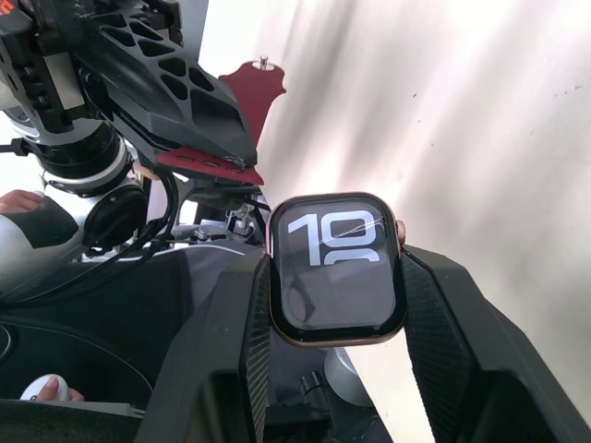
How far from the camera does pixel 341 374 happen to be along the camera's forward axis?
0.332 meters

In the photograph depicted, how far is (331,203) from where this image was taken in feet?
0.337

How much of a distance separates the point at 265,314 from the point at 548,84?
10.4 centimetres

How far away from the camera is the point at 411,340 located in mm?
87

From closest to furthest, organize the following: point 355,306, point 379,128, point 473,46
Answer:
point 355,306 < point 473,46 < point 379,128

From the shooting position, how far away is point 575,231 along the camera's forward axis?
9.5 cm

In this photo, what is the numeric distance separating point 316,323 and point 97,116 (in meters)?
0.113

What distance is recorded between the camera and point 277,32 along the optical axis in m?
0.306

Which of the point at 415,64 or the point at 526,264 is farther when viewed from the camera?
the point at 415,64

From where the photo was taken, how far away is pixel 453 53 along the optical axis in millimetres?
136

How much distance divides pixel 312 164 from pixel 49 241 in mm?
206

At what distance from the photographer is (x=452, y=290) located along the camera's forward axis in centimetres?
7.0

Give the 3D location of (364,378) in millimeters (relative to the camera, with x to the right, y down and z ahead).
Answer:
(32, 74, 167)

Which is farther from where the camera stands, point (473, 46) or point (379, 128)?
point (379, 128)

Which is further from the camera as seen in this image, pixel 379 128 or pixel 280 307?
pixel 379 128

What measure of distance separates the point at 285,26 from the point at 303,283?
26.1 centimetres

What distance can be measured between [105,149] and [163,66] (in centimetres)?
18.0

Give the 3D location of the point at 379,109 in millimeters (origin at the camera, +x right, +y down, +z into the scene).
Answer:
(41, -53, 175)

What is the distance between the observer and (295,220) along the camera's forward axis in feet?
0.334

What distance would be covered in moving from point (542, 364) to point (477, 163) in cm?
8.1

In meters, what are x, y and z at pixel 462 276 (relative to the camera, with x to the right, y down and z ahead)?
(0.035, 0.012, 0.074)

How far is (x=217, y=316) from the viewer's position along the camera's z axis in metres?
0.068

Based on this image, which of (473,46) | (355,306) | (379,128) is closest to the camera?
(355,306)
